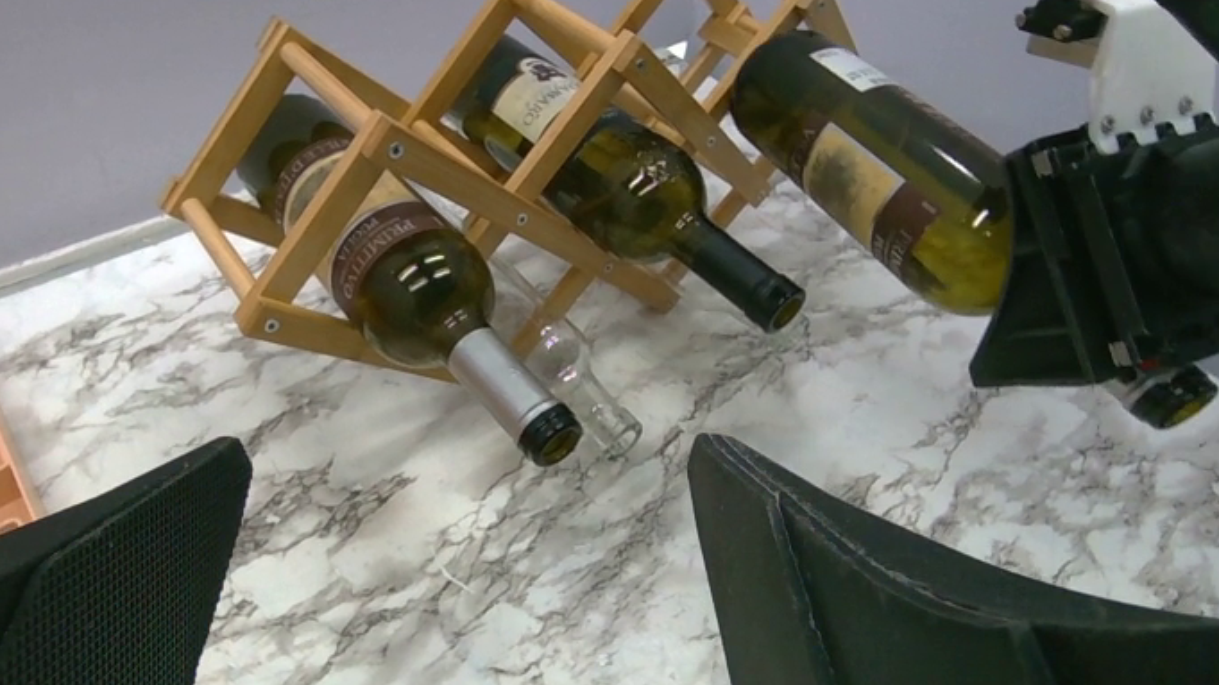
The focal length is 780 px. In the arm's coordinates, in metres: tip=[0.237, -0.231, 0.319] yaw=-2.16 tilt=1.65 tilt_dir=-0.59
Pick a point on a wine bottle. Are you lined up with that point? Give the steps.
Wine bottle: at (890, 167)
Where the gripper would land if it went straight down: below the picture
Gap right in the picture ≈ 0.210 m
Gap up in the picture ≈ 0.250 m
Picture right, in the arm's axes = (cos(yaw), sin(yaw)) = (cos(-2.16), sin(-2.16)) = (-0.556, -0.831)
Picture up, in the arm's axes = (-sin(yaw), cos(yaw)) = (0.831, -0.556)
Move = gap right × picture right + gap up × picture up = 0.210 × (-0.556, -0.831) + 0.250 × (0.831, -0.556) = (0.091, -0.314) m
Target = tip + move = (0.237, -0.231) + (0.091, -0.314) = (0.328, -0.545) m
Distance to move = √(0.091² + (-0.314)²) = 0.327 m
Lined up (within 0.02 m)? 0.327 ≥ 0.02, so no
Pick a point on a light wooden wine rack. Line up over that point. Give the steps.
Light wooden wine rack: at (405, 143)
Where the gripper would land if it went straight down: below the picture
Gap right in the picture ≈ -0.033 m
Gap up in the picture ≈ 0.229 m
Picture right, in the arm's axes = (cos(yaw), sin(yaw)) = (cos(-2.16), sin(-2.16)) = (-0.556, -0.831)
Picture up, in the arm's axes = (-sin(yaw), cos(yaw)) = (0.831, -0.556)
Move = gap right × picture right + gap up × picture up = -0.033 × (-0.556, -0.831) + 0.229 × (0.831, -0.556) = (0.209, -0.100) m
Target = tip + move = (0.237, -0.231) + (0.209, -0.100) = (0.446, -0.331) m
Distance to move = √(0.209² + (-0.100)²) = 0.232 m
Lined up before the move (within 0.02 m)? 0.232 ≥ 0.02, so no
